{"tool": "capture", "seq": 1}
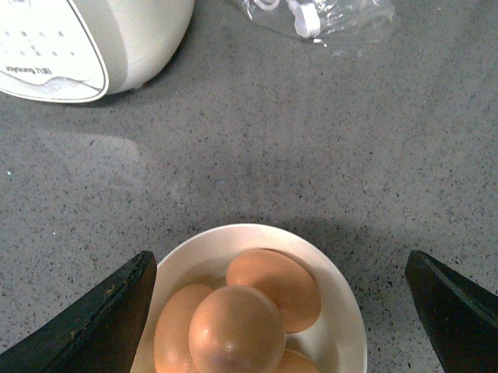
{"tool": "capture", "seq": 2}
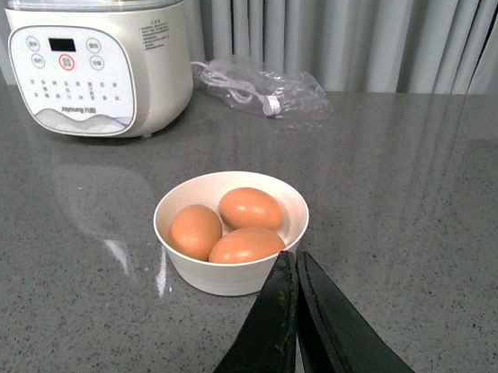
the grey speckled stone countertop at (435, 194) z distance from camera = 14.9 inches
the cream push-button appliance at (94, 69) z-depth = 16.3 inches
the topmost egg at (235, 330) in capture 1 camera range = 4.7 inches
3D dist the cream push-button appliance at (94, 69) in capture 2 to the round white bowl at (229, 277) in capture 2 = 12.2 inches
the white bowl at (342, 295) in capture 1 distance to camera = 6.2 inches
